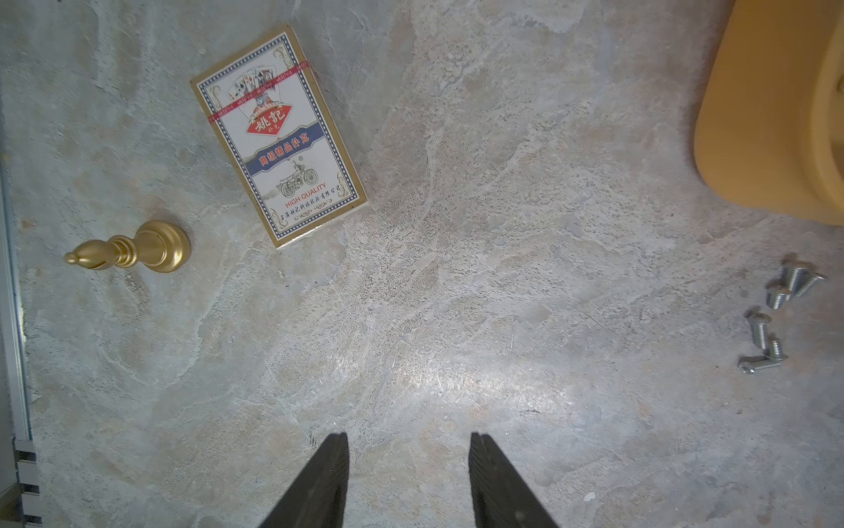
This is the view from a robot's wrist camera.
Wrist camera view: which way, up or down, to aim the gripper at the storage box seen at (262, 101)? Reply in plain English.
Nudge it up.

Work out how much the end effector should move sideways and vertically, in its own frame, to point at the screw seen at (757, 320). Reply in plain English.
You'd move 21.8 centimeters to the right and 2.1 centimeters down.

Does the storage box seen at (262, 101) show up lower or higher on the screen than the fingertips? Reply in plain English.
The storage box seen at (262, 101) is higher in the image.

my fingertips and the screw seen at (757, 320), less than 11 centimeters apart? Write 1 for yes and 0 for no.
0

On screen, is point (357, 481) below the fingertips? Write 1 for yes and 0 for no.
1.

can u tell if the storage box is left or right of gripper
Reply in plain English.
Hmm, left.

